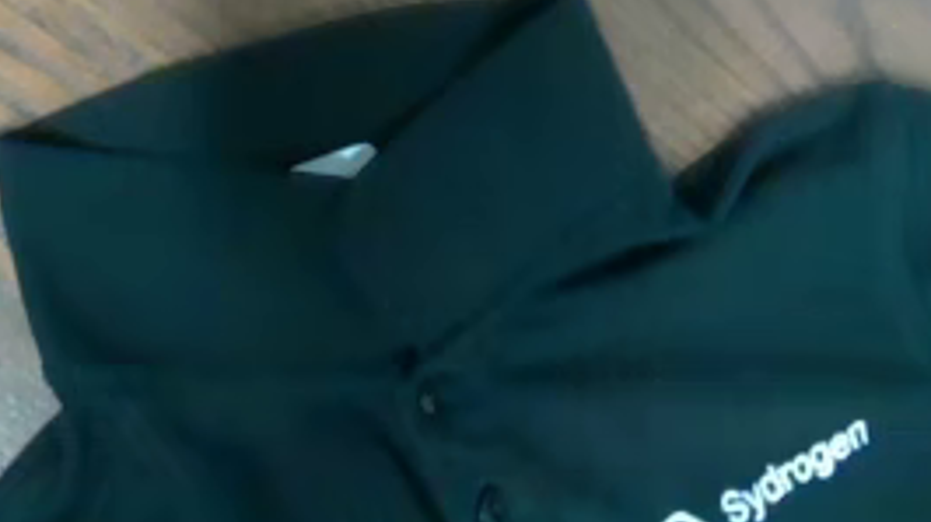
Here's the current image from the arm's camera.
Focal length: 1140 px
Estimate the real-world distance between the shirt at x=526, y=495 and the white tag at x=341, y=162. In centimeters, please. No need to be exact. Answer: Around 12 centimeters
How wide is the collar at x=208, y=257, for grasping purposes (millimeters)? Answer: Around 99 millimeters
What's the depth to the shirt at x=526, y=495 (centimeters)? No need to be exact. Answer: Around 35 centimeters
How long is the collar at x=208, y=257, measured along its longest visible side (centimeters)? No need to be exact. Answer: Around 20 centimeters
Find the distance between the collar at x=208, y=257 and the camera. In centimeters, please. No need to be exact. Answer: Around 33 centimeters
